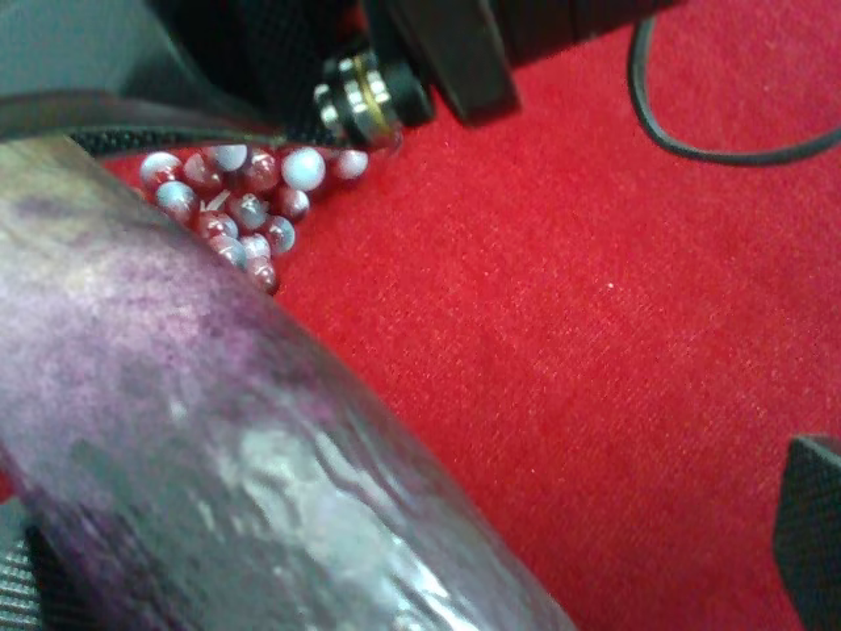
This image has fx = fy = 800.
> Camera-to-eggplant range?
3.5 inches
> Right or left: which way to slide the gripper toward the eggplant?
Left
> wrist cam: the eggplant above or below the jaws' center line, how far
Up by 0.9 inches
